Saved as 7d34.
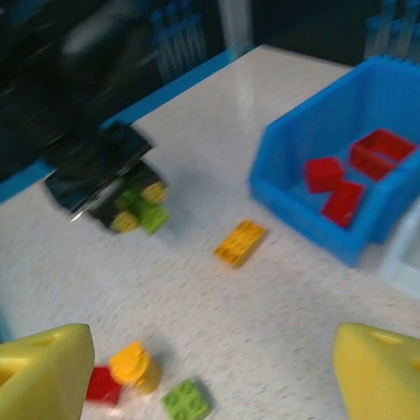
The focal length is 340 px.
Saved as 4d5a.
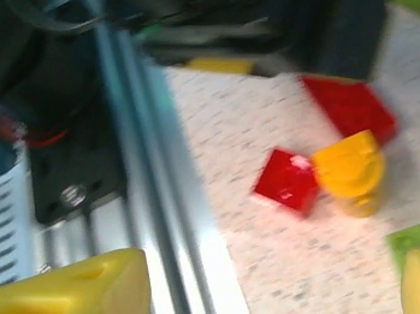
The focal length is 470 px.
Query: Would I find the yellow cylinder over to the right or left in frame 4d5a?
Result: right
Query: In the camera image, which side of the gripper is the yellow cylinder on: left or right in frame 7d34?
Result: left
